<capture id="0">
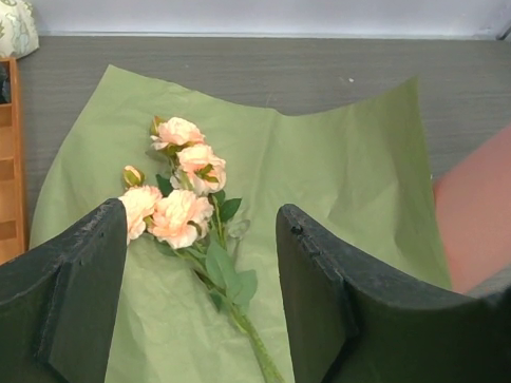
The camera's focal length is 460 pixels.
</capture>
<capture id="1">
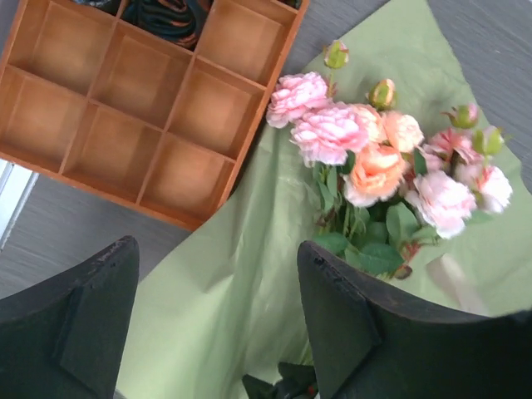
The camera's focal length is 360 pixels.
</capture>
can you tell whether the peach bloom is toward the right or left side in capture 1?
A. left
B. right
B.
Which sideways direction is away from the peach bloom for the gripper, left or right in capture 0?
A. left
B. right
B.
